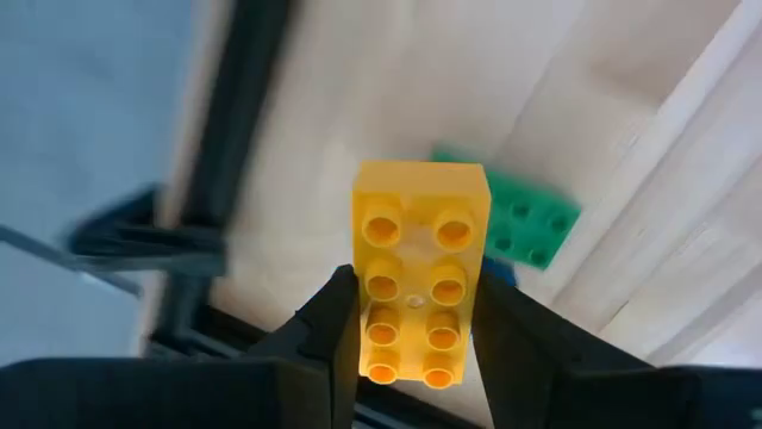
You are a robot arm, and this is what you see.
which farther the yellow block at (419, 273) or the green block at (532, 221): green block
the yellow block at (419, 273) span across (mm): 31
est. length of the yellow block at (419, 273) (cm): 6
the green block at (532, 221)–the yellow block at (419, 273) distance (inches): 3
